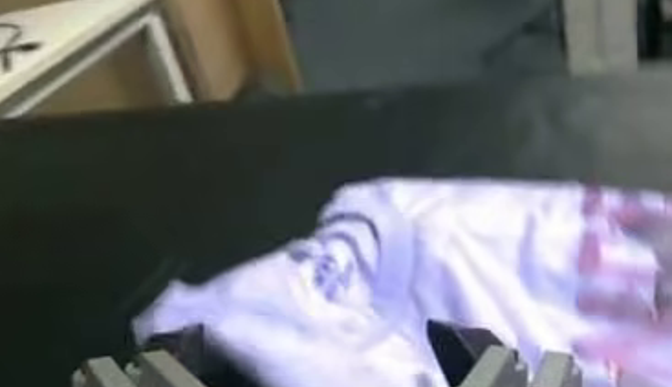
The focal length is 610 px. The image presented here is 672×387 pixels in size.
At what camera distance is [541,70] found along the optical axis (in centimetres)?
221.6

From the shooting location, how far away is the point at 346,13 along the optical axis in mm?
3320

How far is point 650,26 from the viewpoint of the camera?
2019 mm

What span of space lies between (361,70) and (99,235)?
2285mm

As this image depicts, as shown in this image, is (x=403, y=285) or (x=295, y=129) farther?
(x=295, y=129)

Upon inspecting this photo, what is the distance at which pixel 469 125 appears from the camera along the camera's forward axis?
449 mm

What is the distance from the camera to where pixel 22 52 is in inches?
40.88

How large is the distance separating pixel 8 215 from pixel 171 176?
16.1cm

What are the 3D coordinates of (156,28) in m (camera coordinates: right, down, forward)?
(-0.385, -0.352, 1.260)

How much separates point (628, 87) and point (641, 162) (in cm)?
9.2

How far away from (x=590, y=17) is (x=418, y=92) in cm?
74.9

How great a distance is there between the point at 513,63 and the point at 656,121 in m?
2.04

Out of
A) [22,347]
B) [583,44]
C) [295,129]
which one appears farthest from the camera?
[583,44]

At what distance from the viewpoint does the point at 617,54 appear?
3.719ft

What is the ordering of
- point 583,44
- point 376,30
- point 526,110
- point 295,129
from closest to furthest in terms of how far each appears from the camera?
point 526,110 < point 295,129 < point 583,44 < point 376,30

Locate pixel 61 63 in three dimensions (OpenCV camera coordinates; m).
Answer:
(-0.476, -0.225, 1.005)

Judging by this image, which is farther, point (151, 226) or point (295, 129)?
point (295, 129)

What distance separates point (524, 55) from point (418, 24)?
0.72 m

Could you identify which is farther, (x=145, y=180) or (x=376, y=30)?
(x=376, y=30)

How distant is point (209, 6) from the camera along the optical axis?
2264mm

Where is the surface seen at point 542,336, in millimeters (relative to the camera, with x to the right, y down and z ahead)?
(88, 61, 264)

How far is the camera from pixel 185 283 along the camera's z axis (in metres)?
0.38

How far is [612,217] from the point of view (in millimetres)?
273
